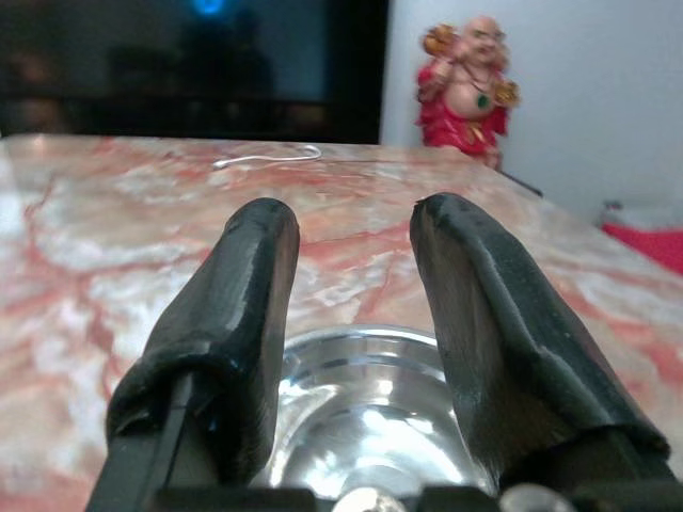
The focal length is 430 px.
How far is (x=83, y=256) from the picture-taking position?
1.348 ft

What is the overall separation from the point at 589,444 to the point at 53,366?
0.310m

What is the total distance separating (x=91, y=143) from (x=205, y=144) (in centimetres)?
21.8

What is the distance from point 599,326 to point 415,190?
0.369m

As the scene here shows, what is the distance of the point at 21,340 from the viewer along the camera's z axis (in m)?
0.298

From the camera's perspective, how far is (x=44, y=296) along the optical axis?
1.143ft

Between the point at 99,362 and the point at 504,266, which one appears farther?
the point at 99,362

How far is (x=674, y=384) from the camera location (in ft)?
0.995

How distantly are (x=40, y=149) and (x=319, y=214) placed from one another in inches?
22.88

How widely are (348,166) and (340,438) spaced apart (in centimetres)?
62.0

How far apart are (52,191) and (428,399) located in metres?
0.567

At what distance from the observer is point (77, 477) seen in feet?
0.689

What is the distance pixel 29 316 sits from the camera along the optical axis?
0.323 metres

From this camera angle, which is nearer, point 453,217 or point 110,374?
point 453,217

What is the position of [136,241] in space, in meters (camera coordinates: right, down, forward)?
(-0.208, -0.010, 0.445)

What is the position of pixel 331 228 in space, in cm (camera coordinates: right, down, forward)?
(-0.9, -2.6, 51.0)

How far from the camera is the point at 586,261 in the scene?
479 millimetres

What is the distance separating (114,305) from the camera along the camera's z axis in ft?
1.119

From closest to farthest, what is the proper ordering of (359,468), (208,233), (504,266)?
(504,266), (359,468), (208,233)

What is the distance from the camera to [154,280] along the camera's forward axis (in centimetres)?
37.9

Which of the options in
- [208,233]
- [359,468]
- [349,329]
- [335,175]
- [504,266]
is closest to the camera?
[504,266]

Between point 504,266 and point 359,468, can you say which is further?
point 359,468

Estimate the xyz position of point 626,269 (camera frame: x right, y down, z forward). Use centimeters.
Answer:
(31.5, 2.0, 47.0)
